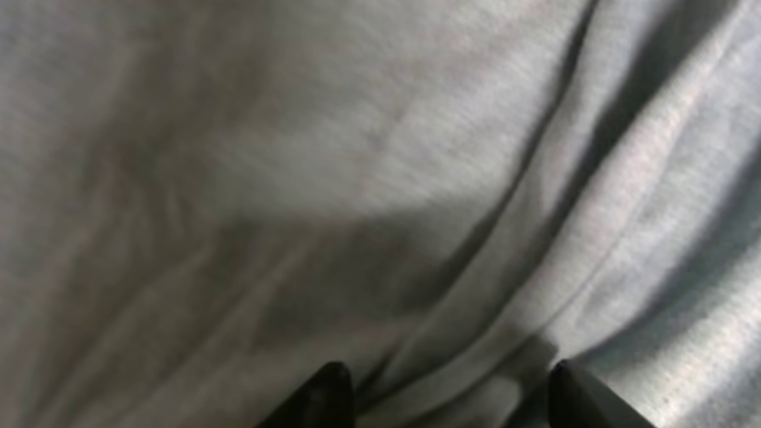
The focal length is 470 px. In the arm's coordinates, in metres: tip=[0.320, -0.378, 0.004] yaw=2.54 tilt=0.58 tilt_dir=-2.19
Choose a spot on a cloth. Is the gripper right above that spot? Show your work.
Cloth: pixel (445, 175)
Going straight down, the gripper lands at: (446, 376)
Gap right in the image ≈ -0.001 m
Gap up in the image ≈ 0.045 m
Image right, in the arm's axes = (cos(yaw), sin(yaw)) = (cos(2.54), sin(2.54)) = (-0.824, 0.566)
Image up, in the arm's axes = (-sin(yaw), cos(yaw)) = (-0.566, -0.824)
Move = gap right × image right + gap up × image up = -0.001 × (-0.824, 0.566) + 0.045 × (-0.566, -0.824) = (-0.025, -0.038) m
New position = tip + move = (0.320, -0.378) + (-0.025, -0.038) = (0.295, -0.416) m
Distance to move = √((-0.025)² + (-0.038)²) = 0.045 m
Lined up (within 0.02 m)? 0.045 ≥ 0.02, so no
